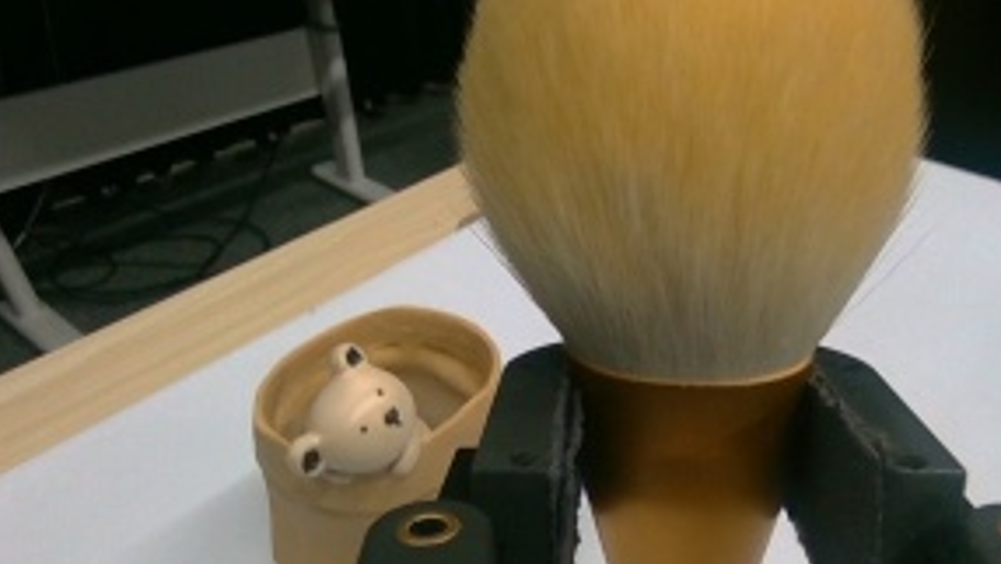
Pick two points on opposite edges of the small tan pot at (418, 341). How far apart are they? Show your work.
Physical span ≈ 8.7 cm
Edge pixels: (271, 521), (457, 320)
Apparent span = √((457 − 271)² + (521 − 320)²) = 274 px
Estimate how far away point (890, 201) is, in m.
0.08
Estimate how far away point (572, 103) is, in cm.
6.8
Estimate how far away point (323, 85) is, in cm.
172.9
